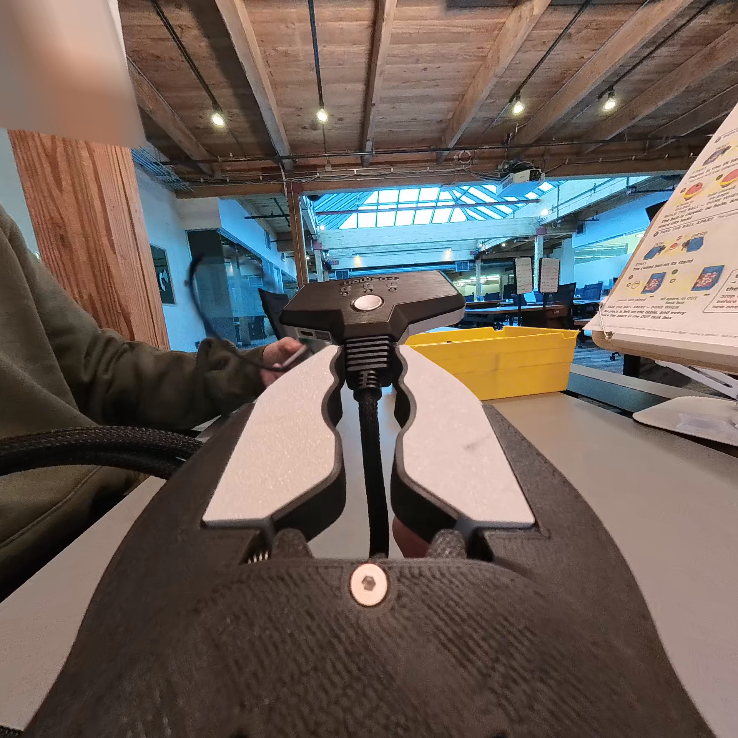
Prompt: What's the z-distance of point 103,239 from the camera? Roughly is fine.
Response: That's 76 centimeters.

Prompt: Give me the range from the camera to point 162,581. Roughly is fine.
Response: It's about 5 centimeters away.

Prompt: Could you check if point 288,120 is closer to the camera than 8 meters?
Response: Yes.

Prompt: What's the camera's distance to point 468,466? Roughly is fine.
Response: About 8 centimeters from the camera.

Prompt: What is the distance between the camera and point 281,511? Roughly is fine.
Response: Its depth is about 6 centimeters.

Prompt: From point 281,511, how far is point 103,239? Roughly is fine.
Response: Estimated: 100 centimeters.

